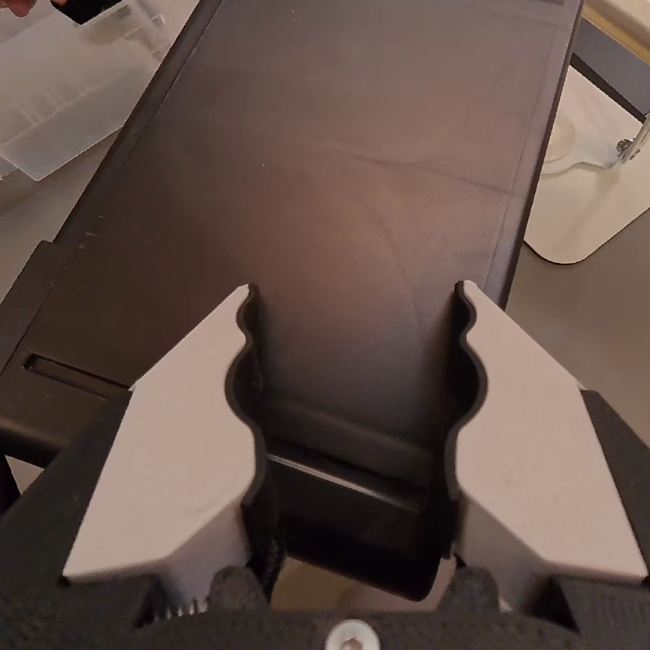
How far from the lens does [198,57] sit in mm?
194

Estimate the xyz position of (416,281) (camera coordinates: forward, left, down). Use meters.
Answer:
(0.151, -0.032, -0.015)

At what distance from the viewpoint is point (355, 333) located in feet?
0.481

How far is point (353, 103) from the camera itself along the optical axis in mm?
179

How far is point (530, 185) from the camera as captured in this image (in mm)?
161

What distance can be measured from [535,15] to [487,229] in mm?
108

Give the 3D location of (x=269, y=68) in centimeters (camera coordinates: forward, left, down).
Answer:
(18.9, 2.0, -10.3)

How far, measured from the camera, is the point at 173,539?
0.065m

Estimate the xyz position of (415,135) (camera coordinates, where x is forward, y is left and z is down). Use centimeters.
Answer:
(17.2, -3.5, -7.1)

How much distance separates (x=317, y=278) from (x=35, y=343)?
94mm

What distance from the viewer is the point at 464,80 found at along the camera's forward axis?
0.588 feet

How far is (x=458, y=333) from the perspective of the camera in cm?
12.9

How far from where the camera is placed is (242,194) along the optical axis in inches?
6.66

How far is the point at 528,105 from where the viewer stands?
0.569 ft
